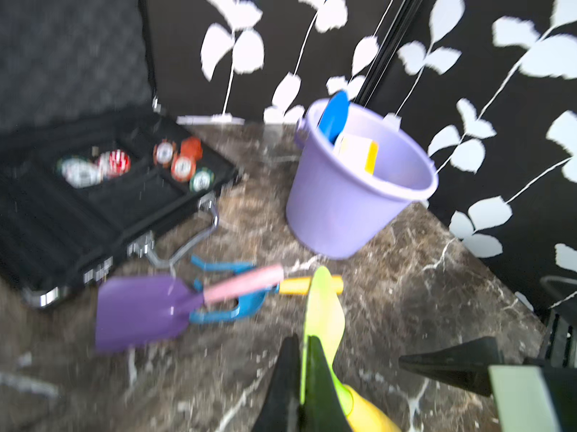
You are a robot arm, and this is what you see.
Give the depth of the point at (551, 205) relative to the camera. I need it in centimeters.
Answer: Estimated at 50.5 cm.
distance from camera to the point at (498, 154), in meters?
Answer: Roughly 0.560 m.
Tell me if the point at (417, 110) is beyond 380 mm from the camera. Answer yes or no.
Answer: Yes
